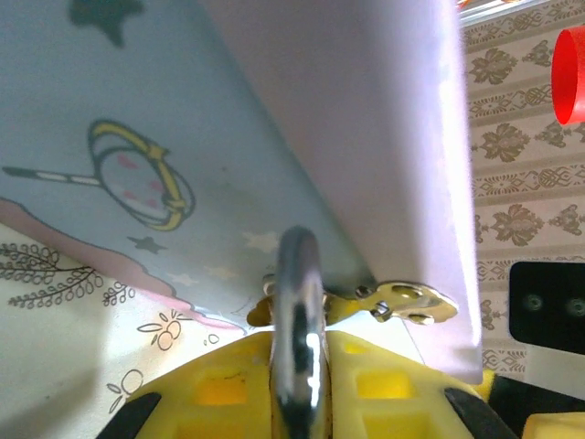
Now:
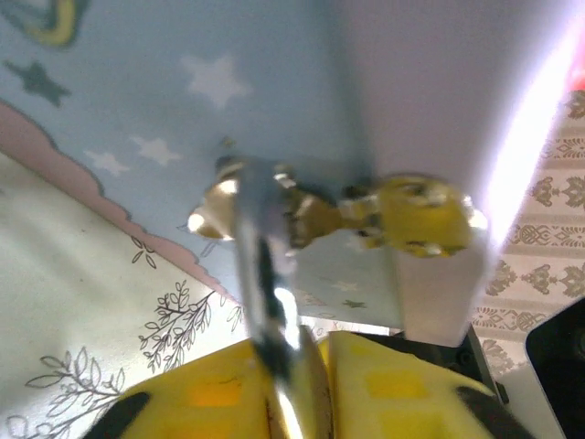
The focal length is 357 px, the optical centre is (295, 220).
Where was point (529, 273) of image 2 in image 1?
hidden
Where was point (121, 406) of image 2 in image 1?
on the gripper
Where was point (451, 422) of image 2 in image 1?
on the gripper
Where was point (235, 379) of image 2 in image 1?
on the gripper
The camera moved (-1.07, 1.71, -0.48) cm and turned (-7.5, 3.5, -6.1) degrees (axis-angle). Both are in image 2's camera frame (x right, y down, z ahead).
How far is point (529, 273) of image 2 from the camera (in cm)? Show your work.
In image 1: hidden, so can't triangulate
Depth by eye ~ 56.8 cm
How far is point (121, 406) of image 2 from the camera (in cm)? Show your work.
In image 1: it moves with the camera, so can't triangulate
Depth by eye ~ 6.0 cm
